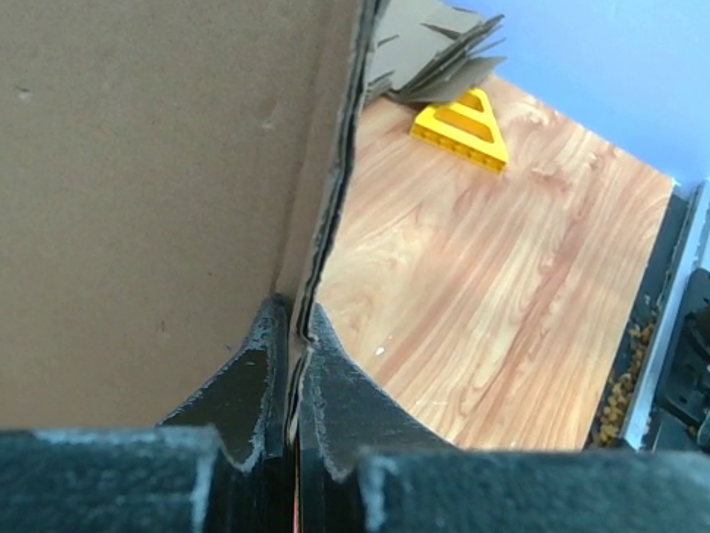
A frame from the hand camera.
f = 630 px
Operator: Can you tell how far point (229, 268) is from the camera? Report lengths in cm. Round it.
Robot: Looks like 14 cm.
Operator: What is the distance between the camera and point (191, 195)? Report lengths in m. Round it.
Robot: I'd estimate 0.13 m.
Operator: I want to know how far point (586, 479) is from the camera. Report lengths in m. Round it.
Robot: Close to 0.03 m.
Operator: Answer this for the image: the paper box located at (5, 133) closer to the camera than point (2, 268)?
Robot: Yes
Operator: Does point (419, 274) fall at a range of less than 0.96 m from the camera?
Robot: Yes
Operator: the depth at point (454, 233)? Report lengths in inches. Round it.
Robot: It's roughly 21 in from the lens.
